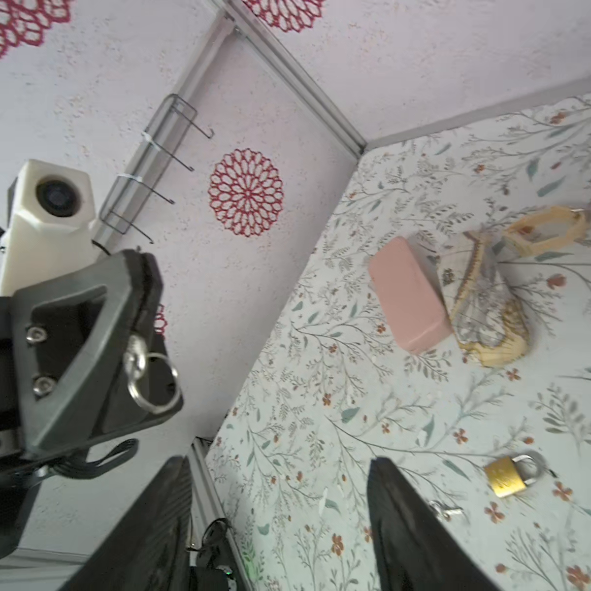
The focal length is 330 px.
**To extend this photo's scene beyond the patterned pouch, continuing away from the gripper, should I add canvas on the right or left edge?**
right

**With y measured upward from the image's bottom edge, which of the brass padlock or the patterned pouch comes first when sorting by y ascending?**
the brass padlock

